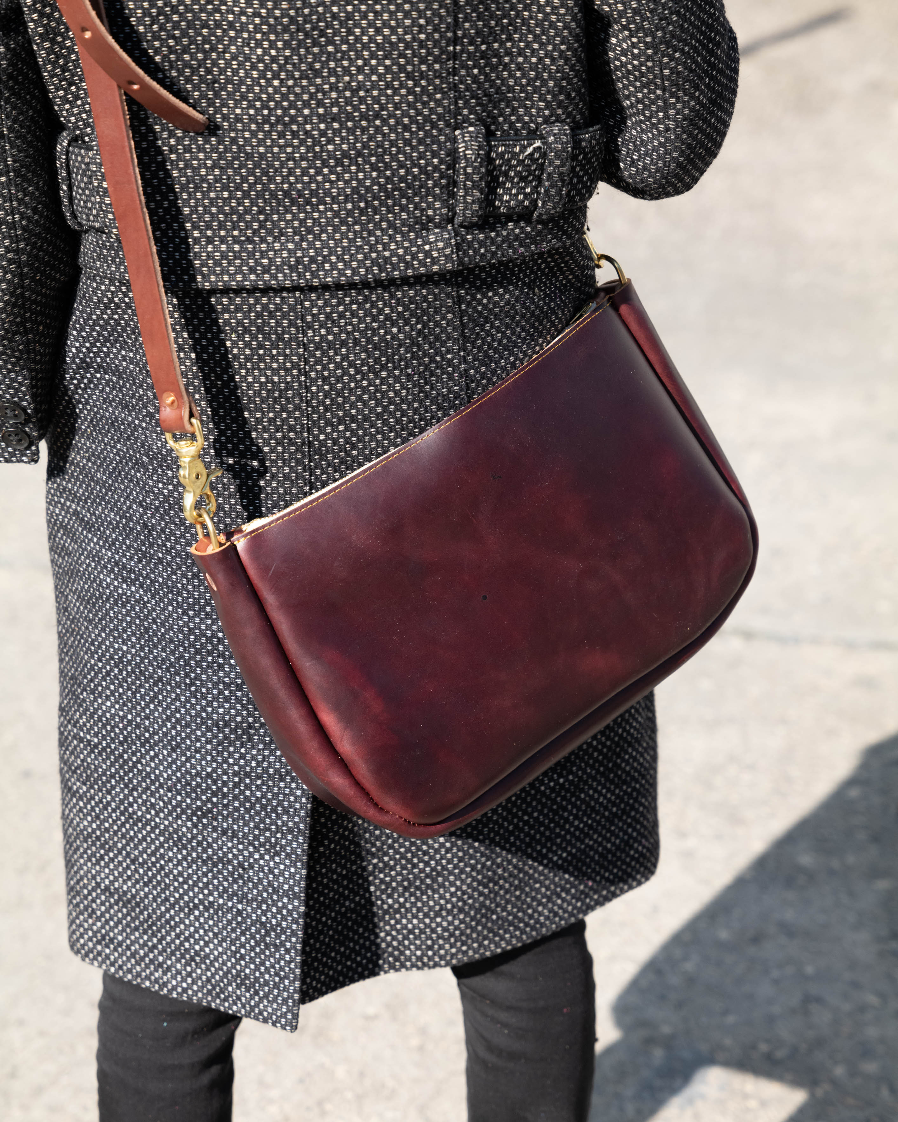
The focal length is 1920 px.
**Across, is the brass hardware at 195,482 bigger than 0.04m?**
No.

**The fabric belt loop at 470,175 to the brass hardware at 195,482, how far? Roughly is fine.**
About 0.3m.

